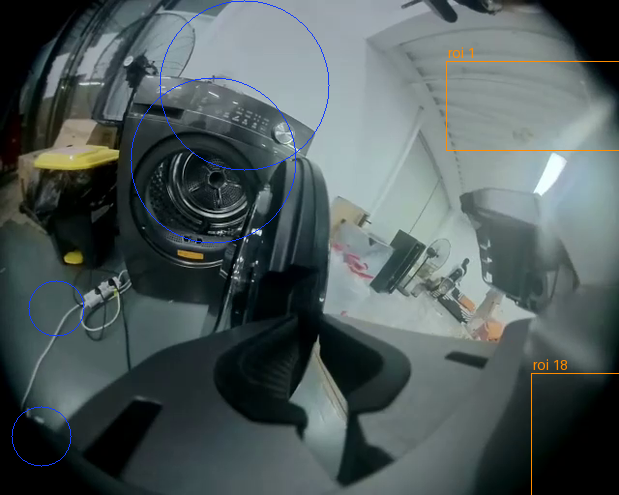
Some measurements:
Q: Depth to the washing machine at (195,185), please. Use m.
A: 0.71
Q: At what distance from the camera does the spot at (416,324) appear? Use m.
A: 1.98
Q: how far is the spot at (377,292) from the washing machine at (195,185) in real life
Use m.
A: 2.78
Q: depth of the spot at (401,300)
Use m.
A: 2.53
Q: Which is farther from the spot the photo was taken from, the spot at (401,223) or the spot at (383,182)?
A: spot at (401,223)
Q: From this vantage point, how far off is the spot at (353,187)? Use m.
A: 1.58
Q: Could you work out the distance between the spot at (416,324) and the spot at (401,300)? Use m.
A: 0.61
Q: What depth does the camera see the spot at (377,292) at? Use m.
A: 2.36
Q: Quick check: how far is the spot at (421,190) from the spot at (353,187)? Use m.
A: 2.19
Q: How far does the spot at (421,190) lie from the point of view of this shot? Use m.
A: 2.56
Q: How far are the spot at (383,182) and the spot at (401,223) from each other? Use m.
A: 1.54
